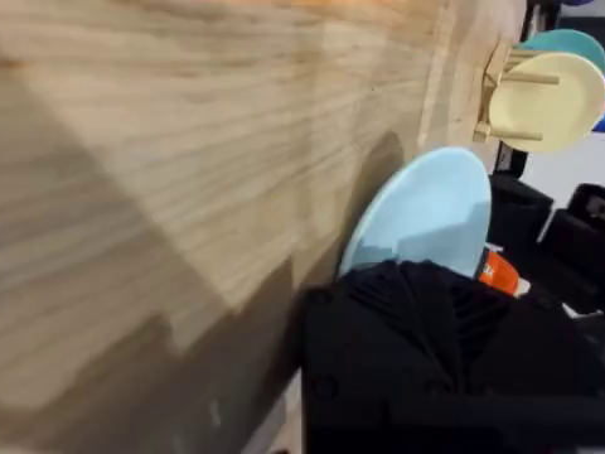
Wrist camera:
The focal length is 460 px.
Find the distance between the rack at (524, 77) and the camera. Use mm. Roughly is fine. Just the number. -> 506
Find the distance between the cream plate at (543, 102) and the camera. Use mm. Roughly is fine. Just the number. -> 518
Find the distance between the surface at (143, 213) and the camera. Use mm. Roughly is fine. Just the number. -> 78
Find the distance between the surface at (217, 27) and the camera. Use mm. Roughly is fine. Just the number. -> 85
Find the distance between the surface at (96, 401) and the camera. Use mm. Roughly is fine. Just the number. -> 77
